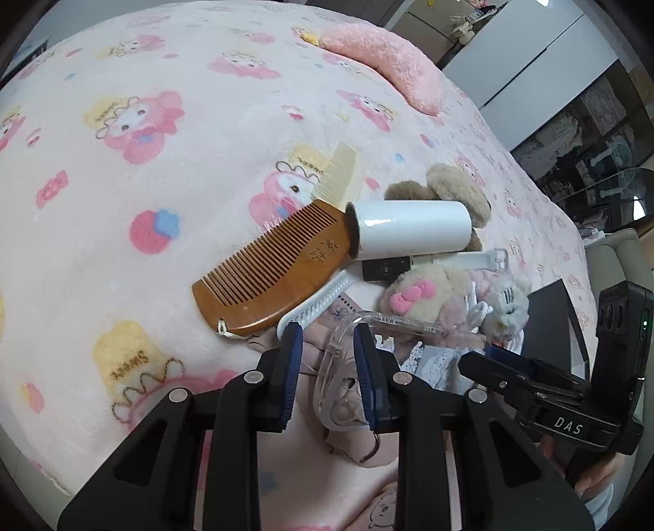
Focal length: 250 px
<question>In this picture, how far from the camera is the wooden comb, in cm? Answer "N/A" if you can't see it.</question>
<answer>14.1</answer>
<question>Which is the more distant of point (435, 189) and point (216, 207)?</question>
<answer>point (435, 189)</answer>
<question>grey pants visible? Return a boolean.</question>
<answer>False</answer>
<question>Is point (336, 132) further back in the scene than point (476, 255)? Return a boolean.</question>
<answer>True</answer>
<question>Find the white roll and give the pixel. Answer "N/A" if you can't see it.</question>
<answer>(413, 230)</answer>
